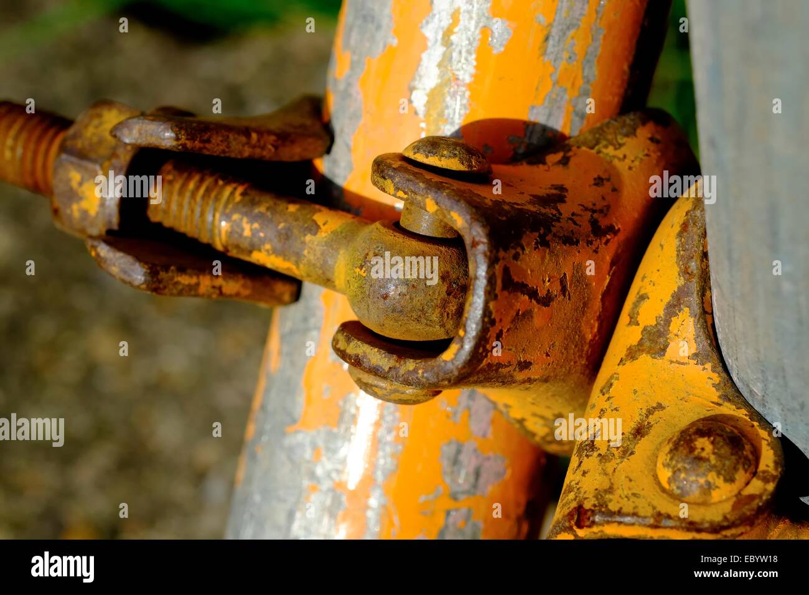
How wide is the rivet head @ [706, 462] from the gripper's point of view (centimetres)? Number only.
2.1
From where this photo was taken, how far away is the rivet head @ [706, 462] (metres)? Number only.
0.251
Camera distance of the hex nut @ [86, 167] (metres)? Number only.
0.318
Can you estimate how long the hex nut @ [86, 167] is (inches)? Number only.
1.4
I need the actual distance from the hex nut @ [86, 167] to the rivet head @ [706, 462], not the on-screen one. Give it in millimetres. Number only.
172
